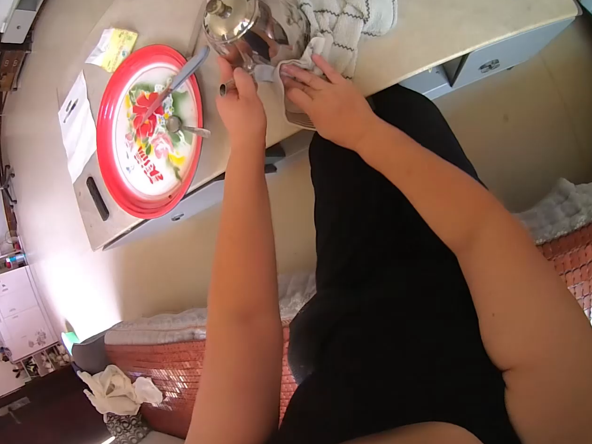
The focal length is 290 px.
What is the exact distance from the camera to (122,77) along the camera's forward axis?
53.9cm

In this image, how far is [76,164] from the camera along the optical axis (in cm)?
71.9

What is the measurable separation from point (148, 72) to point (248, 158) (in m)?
0.453

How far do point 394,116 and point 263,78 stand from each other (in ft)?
1.325

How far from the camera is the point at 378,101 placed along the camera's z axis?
2.184ft

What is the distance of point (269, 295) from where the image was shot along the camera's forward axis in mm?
325

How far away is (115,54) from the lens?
0.510m

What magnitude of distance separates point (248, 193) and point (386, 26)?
31.2 cm

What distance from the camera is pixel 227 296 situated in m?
0.297

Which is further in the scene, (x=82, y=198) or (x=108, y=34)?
(x=82, y=198)

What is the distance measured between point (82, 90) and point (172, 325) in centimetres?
85.6

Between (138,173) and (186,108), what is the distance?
0.689 ft

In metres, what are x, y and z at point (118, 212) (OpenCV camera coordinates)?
(-0.479, -0.023, 0.681)

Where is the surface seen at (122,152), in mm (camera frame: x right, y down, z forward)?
(-436, -176, 621)

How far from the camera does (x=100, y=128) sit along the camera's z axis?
0.605m

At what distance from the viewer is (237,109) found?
1.055 feet

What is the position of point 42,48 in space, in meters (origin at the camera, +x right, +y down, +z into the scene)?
(-2.373, -1.680, 1.562)

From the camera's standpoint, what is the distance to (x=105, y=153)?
2.026 feet

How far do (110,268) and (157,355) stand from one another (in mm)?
1037

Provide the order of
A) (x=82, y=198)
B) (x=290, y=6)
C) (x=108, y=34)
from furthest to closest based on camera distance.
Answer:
(x=82, y=198) → (x=108, y=34) → (x=290, y=6)

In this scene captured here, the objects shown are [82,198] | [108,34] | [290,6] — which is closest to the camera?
[290,6]
